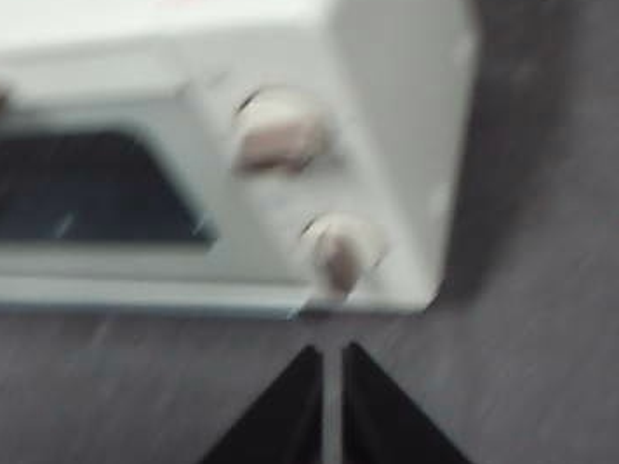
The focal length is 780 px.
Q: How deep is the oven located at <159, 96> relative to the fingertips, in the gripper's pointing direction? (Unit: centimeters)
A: The approach depth from the fingertips to the oven located at <159, 96> is about 19.0 centimeters.
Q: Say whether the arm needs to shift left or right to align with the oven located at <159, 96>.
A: Horizontally, the oven located at <159, 96> is offset from the gripper to the left.
